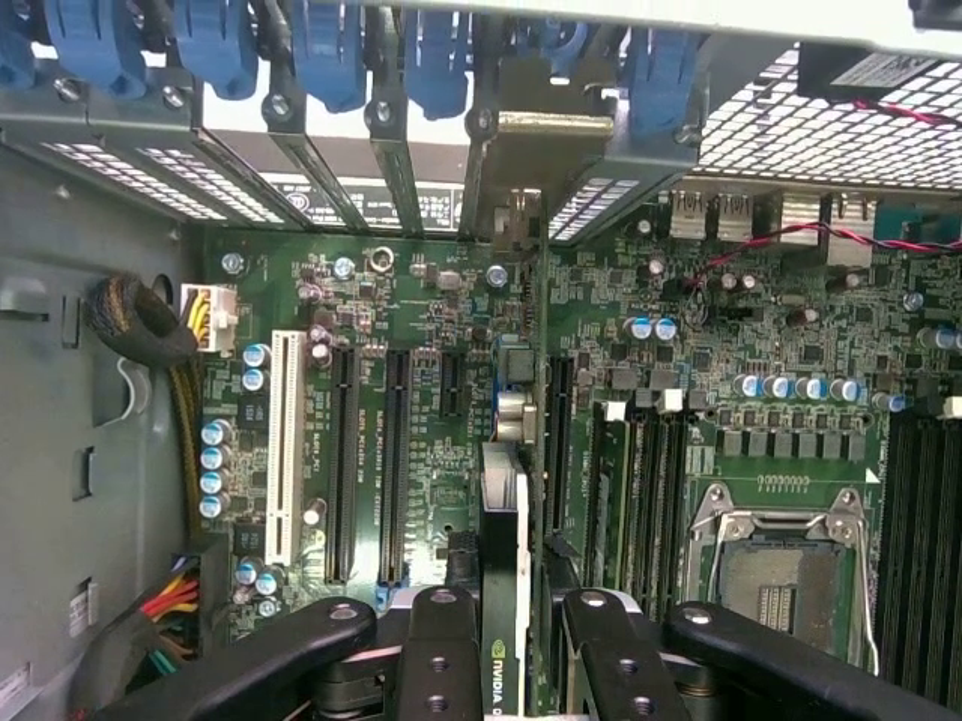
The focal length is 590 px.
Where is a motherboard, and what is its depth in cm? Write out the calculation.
Location: (693, 391)
Opposite edges: (201, 486), (889, 431)
Size in the image = √((889 − 201)² + (486 − 431)²) = 690 px
True size ≈ 27.2 cm
Distance = focal length × true size ÷ size in the image = 590 × 27.2 ÷ 690 = 23.3 cm
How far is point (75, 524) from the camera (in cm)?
16.4
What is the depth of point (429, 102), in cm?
11.1
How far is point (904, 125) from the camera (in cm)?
14.5
